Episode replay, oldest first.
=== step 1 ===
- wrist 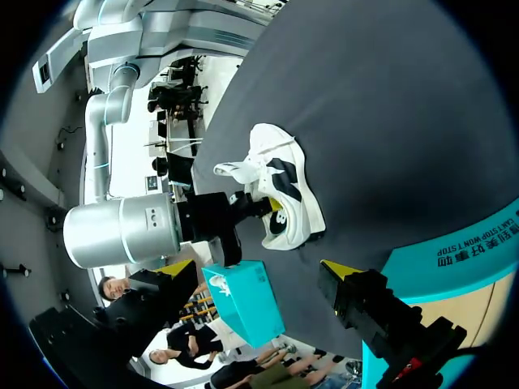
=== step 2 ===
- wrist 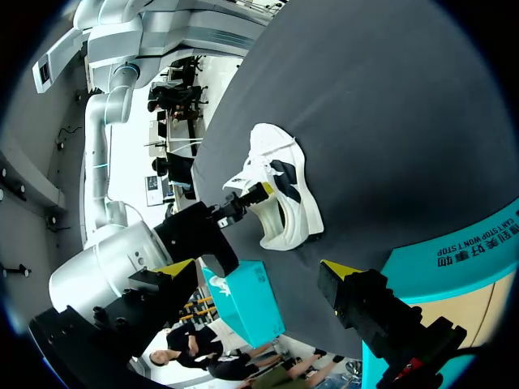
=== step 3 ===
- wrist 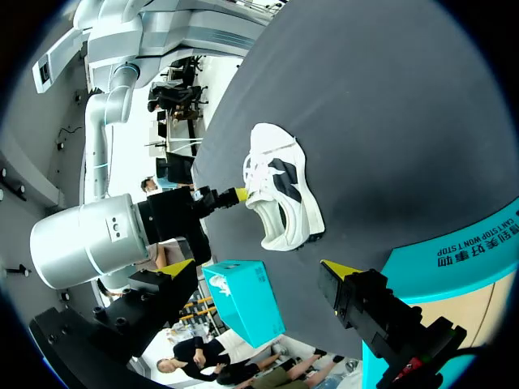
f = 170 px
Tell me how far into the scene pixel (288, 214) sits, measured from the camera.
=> It's 0.30m away.
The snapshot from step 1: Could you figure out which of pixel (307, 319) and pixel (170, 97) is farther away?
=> Pixel (170, 97), I'd say.
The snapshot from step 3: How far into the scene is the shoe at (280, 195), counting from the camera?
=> Roughly 0.30m from the viewpoint.
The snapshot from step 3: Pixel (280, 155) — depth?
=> Pixel (280, 155) sits about 0.33m away.
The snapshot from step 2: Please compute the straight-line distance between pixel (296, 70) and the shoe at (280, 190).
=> Just about 0.28m.
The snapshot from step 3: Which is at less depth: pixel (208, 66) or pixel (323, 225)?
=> Pixel (323, 225) is in front.
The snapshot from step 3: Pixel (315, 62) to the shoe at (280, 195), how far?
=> Approximately 0.29m.
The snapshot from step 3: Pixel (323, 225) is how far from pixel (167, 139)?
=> Somewhere around 3.30m.
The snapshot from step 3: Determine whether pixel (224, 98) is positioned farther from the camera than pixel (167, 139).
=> No.
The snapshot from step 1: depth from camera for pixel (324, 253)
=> The camera is 0.33m from pixel (324, 253).
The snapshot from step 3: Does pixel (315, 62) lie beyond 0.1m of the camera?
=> Yes.
